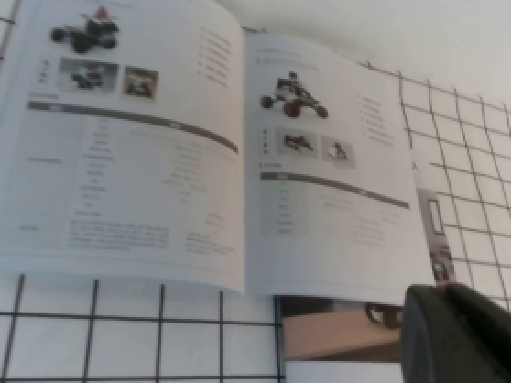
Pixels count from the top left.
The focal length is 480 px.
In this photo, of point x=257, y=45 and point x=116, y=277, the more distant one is point x=257, y=45.
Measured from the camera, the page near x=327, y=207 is 45 cm away.
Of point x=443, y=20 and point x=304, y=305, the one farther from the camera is point x=443, y=20.
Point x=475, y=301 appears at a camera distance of 10 cm.
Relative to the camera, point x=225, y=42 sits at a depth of 50 cm.
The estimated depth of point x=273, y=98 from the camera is 49 cm.
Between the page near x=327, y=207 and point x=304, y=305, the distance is 9 cm.
